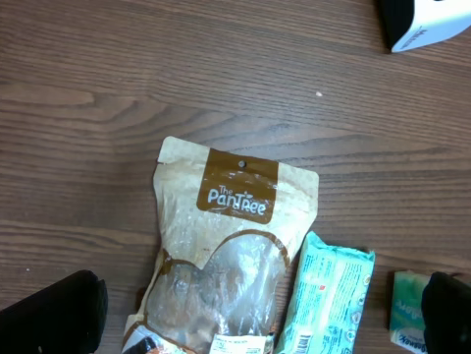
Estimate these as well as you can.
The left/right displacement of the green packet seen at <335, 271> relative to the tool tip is 77 millimeters to the right.
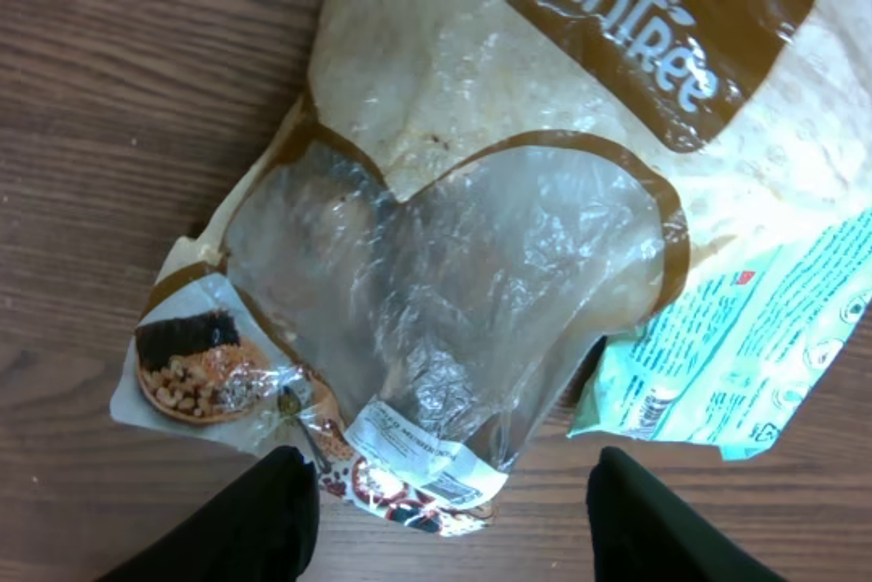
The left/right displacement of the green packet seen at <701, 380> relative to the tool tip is 90 millimeters to the right.
